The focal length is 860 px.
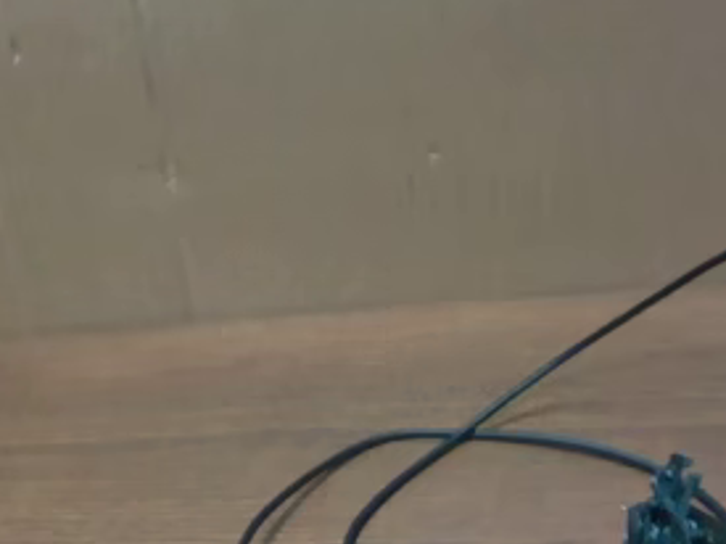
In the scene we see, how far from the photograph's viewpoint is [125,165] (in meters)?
0.63

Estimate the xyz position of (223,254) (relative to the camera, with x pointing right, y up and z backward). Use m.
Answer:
(-0.109, 0.013, -0.654)

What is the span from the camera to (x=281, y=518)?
0.45m

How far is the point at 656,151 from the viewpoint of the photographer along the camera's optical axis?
614mm

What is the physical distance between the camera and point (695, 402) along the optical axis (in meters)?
0.51

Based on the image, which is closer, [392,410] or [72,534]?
[72,534]

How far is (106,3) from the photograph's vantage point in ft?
1.91

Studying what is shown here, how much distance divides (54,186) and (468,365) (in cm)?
33.6

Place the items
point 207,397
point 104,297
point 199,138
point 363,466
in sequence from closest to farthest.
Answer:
point 363,466 → point 207,397 → point 199,138 → point 104,297

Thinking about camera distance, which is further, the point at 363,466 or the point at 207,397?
the point at 207,397

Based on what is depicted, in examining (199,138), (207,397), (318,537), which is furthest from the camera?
(199,138)

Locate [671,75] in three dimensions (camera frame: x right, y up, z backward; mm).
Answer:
(198, 130, -595)

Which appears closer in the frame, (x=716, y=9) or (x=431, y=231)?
(x=716, y=9)

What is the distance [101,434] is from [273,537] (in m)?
0.16

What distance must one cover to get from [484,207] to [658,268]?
0.419ft

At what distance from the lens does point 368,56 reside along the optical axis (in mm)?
594

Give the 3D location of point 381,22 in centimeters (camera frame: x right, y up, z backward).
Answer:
(1.1, 17.0, -58.5)

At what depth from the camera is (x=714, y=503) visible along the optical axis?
1.416 ft

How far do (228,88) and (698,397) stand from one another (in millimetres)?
355

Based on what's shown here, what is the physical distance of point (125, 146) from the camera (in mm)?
623

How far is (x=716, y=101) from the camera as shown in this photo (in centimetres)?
60.1

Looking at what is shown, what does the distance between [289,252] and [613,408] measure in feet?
0.83

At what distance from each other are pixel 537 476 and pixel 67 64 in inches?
16.52
